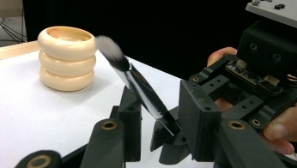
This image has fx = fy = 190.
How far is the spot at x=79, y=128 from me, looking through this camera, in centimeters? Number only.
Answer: 28.4
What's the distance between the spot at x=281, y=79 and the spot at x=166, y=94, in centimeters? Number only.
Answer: 28.8
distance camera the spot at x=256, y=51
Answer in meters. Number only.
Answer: 0.159
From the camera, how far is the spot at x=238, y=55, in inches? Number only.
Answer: 6.8
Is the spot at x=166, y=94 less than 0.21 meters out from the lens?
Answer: No.
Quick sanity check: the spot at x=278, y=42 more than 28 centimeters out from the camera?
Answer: No.
